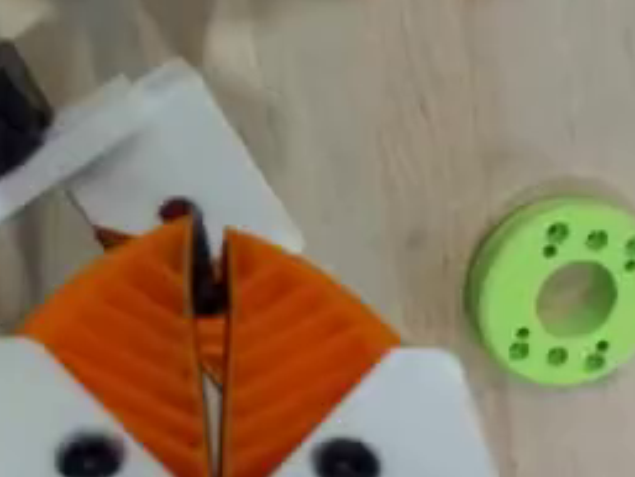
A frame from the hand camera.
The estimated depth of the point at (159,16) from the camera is 0.36 m.
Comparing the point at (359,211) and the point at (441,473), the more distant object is the point at (359,211).
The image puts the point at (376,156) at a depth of 0.40 m.
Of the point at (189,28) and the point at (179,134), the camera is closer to the point at (179,134).
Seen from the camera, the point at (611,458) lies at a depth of 0.48 m.
